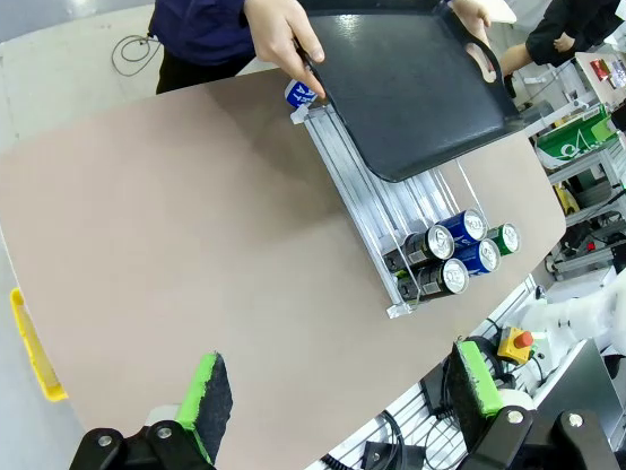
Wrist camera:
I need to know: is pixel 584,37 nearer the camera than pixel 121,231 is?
No.

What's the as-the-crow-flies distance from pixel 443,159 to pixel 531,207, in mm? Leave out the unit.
561

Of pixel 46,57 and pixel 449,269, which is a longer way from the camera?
pixel 46,57

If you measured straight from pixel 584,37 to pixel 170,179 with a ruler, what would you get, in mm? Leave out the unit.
2329

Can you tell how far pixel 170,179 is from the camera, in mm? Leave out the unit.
556

